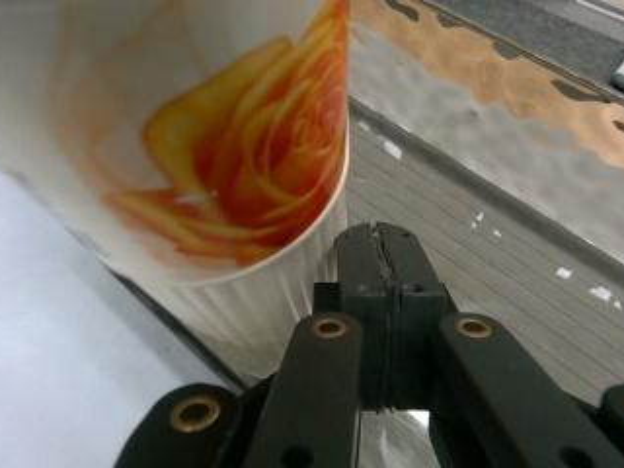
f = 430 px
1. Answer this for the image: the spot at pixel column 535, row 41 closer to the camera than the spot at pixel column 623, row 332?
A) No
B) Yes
A) No
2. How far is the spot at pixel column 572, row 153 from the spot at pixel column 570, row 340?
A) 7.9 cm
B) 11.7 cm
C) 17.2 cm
A) 7.9 cm
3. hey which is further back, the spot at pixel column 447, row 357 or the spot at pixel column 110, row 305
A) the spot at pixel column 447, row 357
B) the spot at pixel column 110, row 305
B) the spot at pixel column 110, row 305
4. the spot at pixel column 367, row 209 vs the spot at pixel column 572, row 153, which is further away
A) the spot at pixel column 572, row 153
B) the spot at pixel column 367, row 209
B) the spot at pixel column 367, row 209
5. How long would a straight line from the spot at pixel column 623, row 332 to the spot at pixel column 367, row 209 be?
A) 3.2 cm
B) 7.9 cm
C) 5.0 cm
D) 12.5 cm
D) 12.5 cm
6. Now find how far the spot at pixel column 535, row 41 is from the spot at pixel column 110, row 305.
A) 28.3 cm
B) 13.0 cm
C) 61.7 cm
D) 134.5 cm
D) 134.5 cm
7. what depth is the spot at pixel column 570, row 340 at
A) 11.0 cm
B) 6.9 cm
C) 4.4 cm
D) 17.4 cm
D) 17.4 cm
